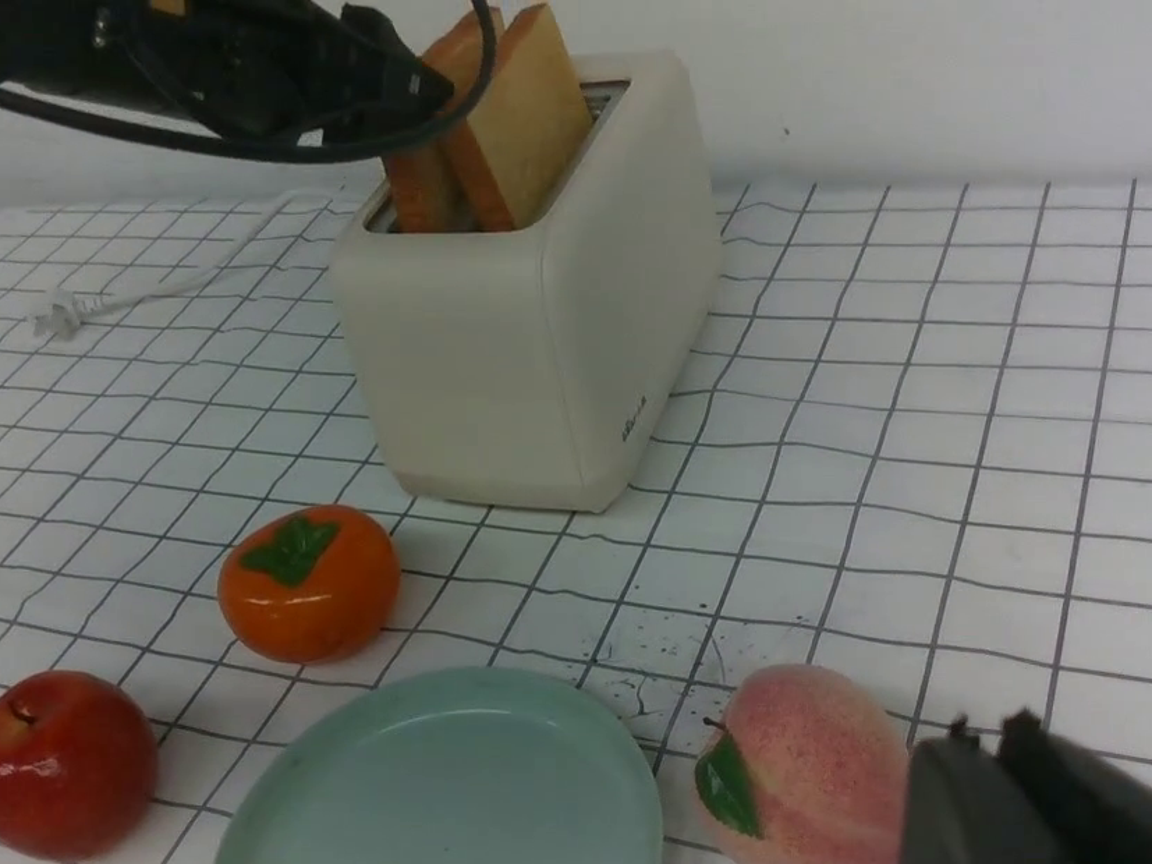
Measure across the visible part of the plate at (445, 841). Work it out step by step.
True size ≈ 18.4 cm
Opposite edges: (224, 835), (662, 835)
Apparent size = 662 − 224 = 438 px
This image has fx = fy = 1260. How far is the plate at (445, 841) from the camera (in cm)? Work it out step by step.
Depth = focal length × true size ÷ apparent size = 1260 × 18.4 ÷ 438 = 52.9 cm
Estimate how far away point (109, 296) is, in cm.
100.2
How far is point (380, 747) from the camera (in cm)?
56.8
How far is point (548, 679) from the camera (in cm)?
55.5
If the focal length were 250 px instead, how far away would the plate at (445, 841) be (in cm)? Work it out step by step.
Depth = focal length × true size ÷ apparent size = 250 × 18.4 ÷ 438 = 10.5 cm
